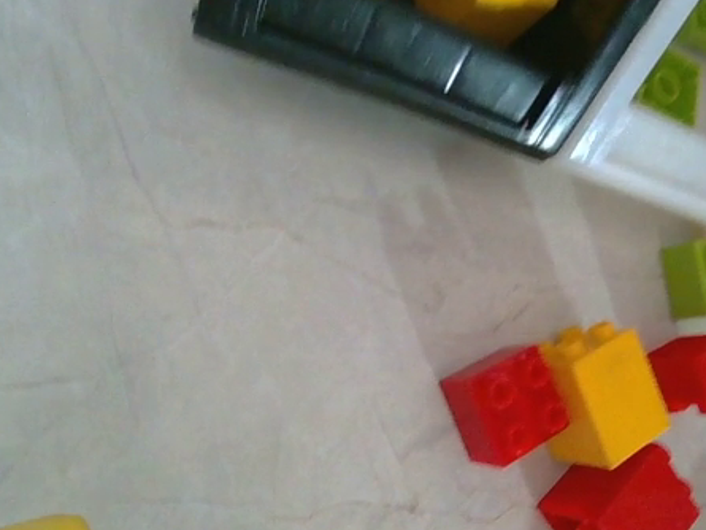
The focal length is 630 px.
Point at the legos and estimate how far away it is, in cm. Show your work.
Pixel: (606, 395)
Edge pixels: (600, 322), (612, 468)
Size in pixels = √((612 - 600)² + (468 - 322)²) = 146 px
Real size ≈ 4.9 cm
Depth = focal length · real size / size in pixels = 630 · 4.9 / 146 = 21.1 cm
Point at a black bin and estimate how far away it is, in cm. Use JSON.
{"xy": [381, 40], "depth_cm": 17.9}
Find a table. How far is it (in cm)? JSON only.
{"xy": [141, 326], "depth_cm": 17.8}
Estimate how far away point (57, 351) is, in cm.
16.8
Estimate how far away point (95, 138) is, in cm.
17.8
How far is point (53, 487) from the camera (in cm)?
16.4
